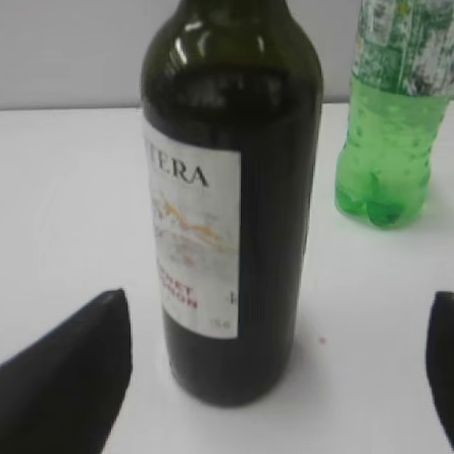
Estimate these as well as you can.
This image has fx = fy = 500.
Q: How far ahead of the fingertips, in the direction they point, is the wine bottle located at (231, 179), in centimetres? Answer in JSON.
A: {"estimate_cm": 4.1}
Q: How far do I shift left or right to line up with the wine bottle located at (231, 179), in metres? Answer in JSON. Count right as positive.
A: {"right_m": -0.014}
